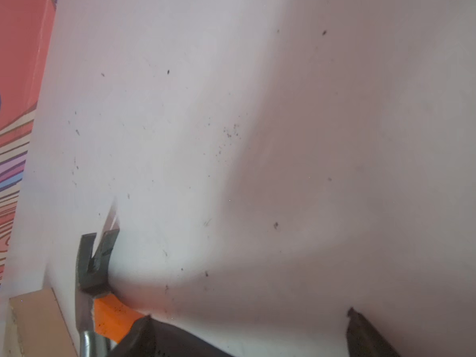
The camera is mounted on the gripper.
Give the fingertip-relative position of the wooden block, gripper frame.
A. left: 212 millimetres, up: 172 millimetres and forward: 100 millimetres B. right: 212 millimetres, down: 172 millimetres and forward: 100 millimetres C. left: 212 millimetres, down: 172 millimetres and forward: 100 millimetres D. right: 212 millimetres, up: 172 millimetres and forward: 100 millimetres

C.

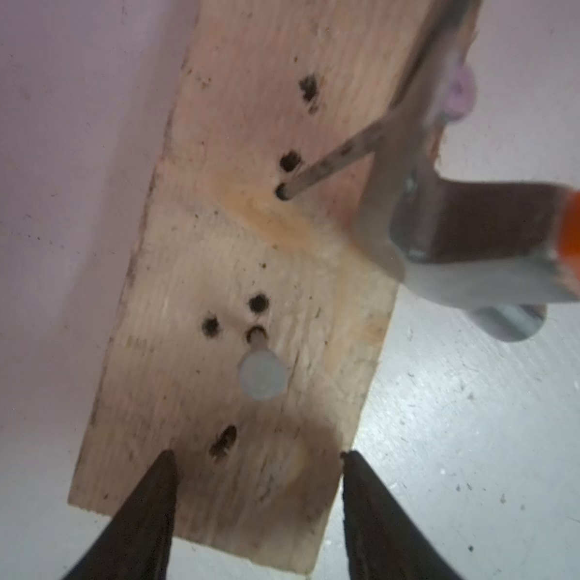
Give the fingertip-relative position of the wooden board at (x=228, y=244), gripper frame.
A. left: 9 millimetres, up: 55 millimetres and forward: 29 millimetres B. left: 9 millimetres, down: 55 millimetres and forward: 29 millimetres

A.

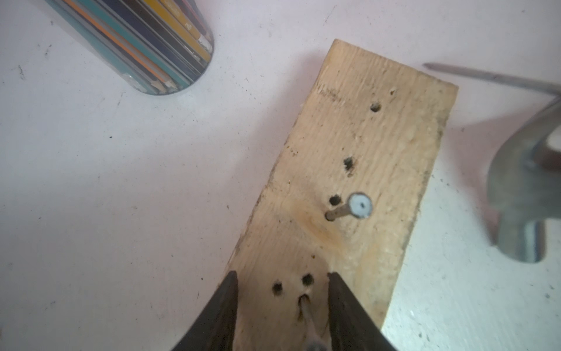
Give the fingertip-relative position of the nail at (x=357, y=206), gripper frame.
A. right: 23 millimetres, down: 52 millimetres and back: 13 millimetres B. left: 23 millimetres, up: 52 millimetres and back: 13 millimetres C. left: 23 millimetres, down: 52 millimetres and back: 13 millimetres D. right: 23 millimetres, up: 52 millimetres and back: 13 millimetres

D.

